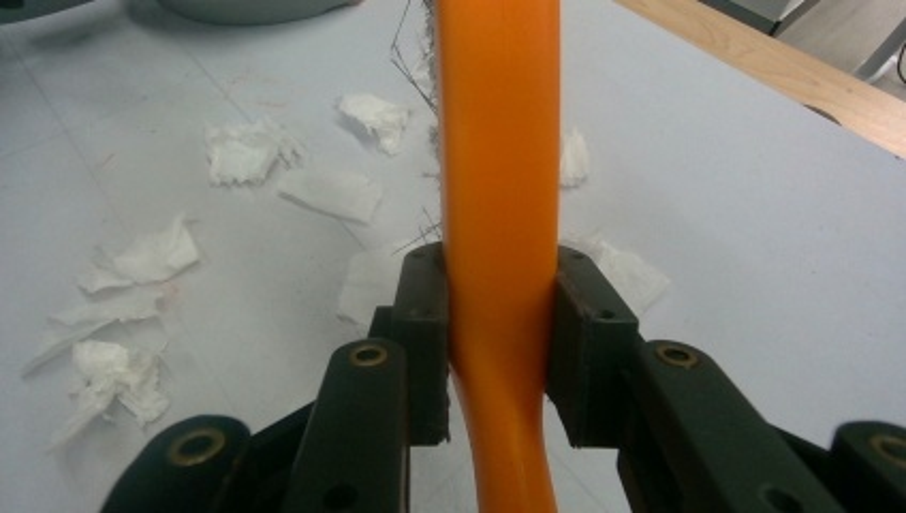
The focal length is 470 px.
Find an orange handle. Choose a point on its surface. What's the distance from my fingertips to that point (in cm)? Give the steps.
Where the fingertips would meet: pixel (488, 283), depth ≈ 11.2 cm
Orange handle: pixel (498, 35), depth ≈ 7.8 cm
Ahead = object depth - fingertip depth = 7.8 - 11.2 = -3.4 cm
Right of the fingertips ≈ -0.1 cm
Down from the fingertips ≈ -4.4 cm
Straight-line distance = √(ahead² + right² + down²) = √((-3.4)² + (-0.1)² + (-4.4)²) = 5.6 cm
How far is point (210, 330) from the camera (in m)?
0.218
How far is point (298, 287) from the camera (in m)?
0.232
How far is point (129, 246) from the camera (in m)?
0.242
